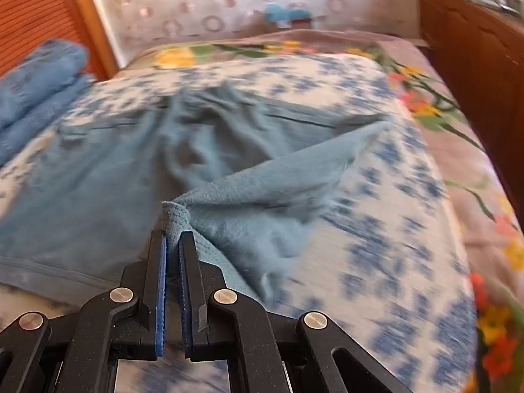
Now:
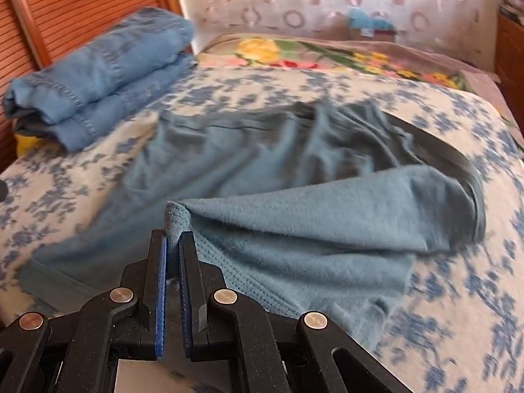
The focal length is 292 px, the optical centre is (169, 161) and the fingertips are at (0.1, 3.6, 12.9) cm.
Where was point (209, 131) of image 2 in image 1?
[90, 133]
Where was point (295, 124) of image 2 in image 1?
[153, 114]
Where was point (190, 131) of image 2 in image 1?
[77, 136]
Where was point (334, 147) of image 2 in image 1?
[186, 125]
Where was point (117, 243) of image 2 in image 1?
[22, 225]
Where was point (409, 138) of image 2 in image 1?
[260, 105]
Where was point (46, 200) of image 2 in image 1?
out of view
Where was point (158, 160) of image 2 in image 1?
[52, 162]
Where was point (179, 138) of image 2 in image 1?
[68, 143]
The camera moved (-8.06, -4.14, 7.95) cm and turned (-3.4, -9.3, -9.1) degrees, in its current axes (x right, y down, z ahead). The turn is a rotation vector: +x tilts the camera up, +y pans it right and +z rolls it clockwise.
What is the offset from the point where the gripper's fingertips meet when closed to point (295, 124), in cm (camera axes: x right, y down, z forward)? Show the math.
In image 1: (153, 114)
Lens distortion: too large to triangulate
Estimated depth: about 28.1 cm
Right of the camera: about 13.0 cm
Down from the camera: about -3.8 cm
Offset = (right, down, depth) - fingertips = (13.0, -3.8, 28.1) - (0.1, 3.6, 12.9) = (12.9, -7.4, 15.2) cm
Between the fingers? no
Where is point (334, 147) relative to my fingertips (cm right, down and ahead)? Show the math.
In image 1: (186, 125)
Lens distortion: too large to triangulate
Estimated depth: about 24.3 cm
Right of the camera: about 15.5 cm
Down from the camera: about -1.4 cm
Offset = (right, down, depth) - fingertips = (15.5, -1.4, 24.3) - (0.1, 3.6, 12.9) = (15.4, -5.0, 11.4) cm
Between the fingers? no
